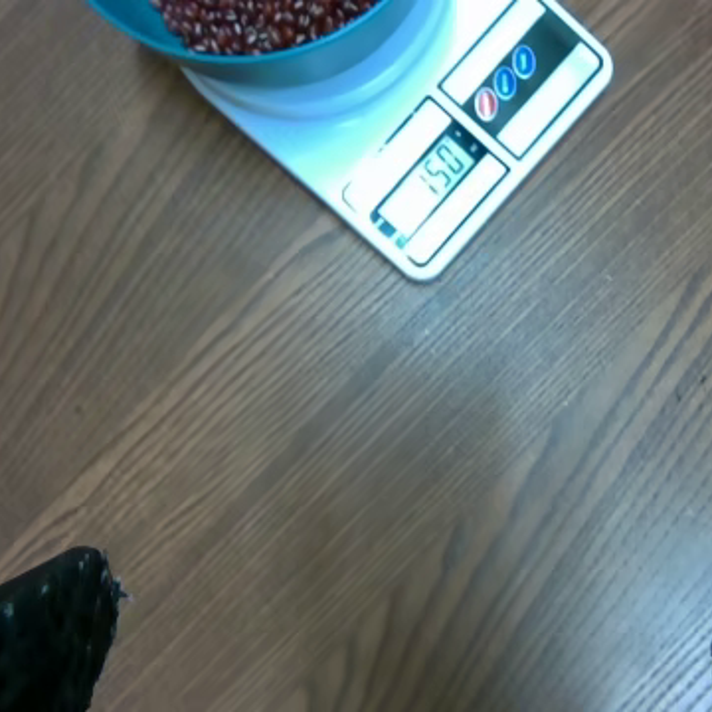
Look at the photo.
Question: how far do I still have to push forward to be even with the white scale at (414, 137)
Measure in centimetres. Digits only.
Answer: 27

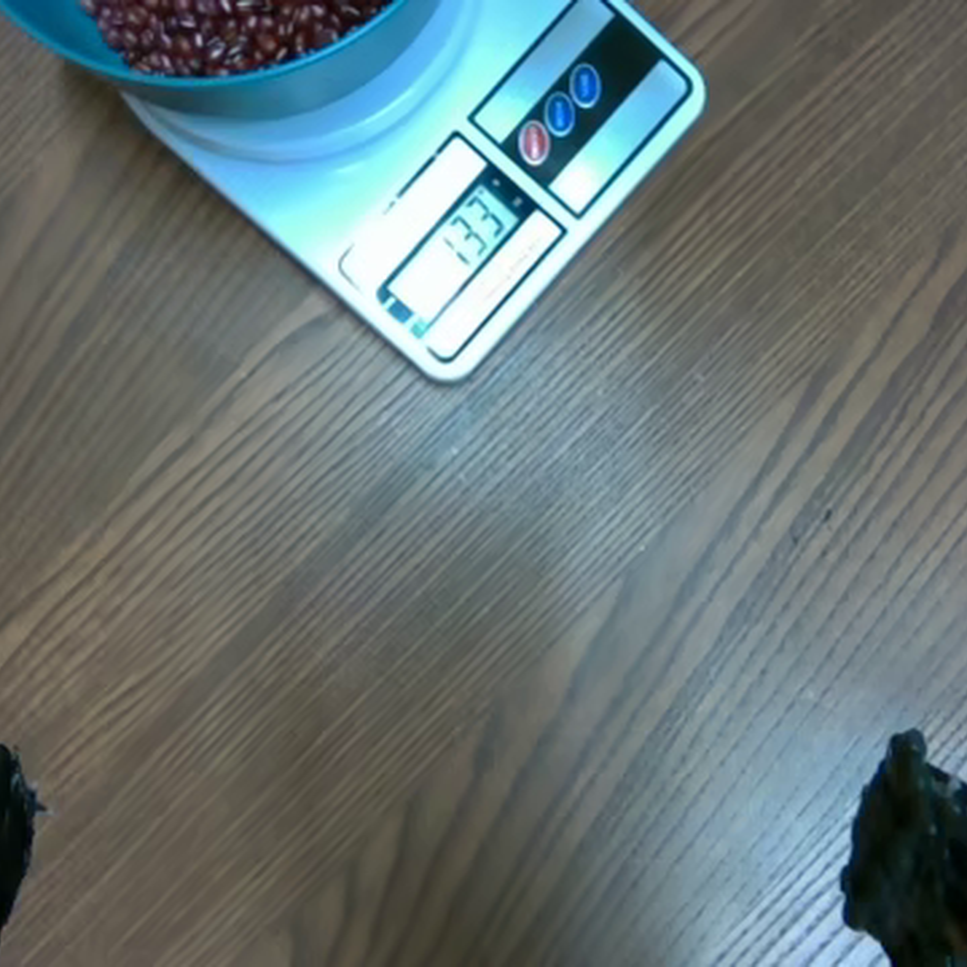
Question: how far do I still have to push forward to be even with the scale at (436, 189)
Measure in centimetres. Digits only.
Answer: 26

